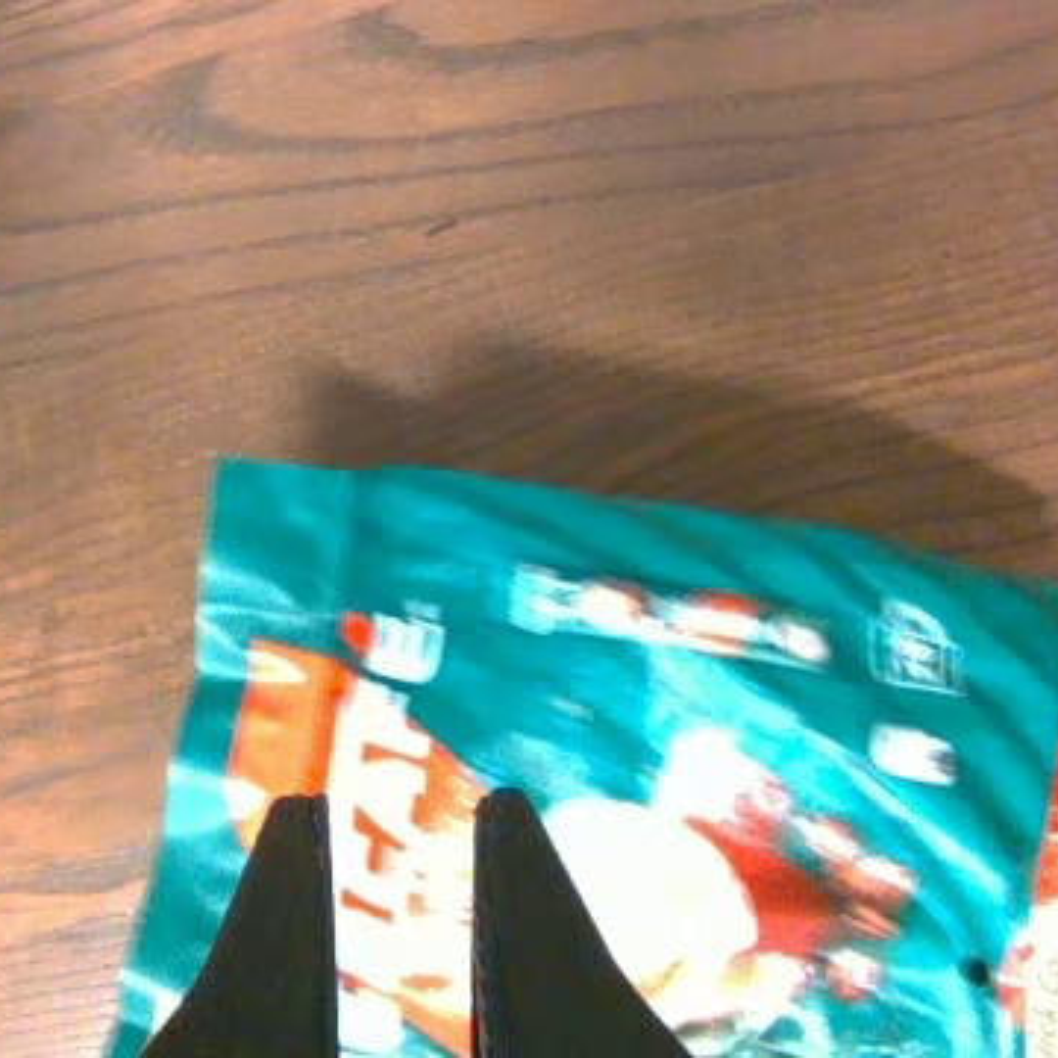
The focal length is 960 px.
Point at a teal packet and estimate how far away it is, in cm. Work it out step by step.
Position in the image: (765, 695)
Edges: (180, 748), (1032, 874)
Size in pixels = √((1032 − 180)² + (874 − 748)²) = 861 px
Actual size ≈ 20.1 cm
Depth = focal length × actual size ÷ size in pixels = 960 × 20.1 ÷ 861 = 22.4 cm
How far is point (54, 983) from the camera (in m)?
0.30
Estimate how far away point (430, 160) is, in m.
0.31
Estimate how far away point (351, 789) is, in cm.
22.7
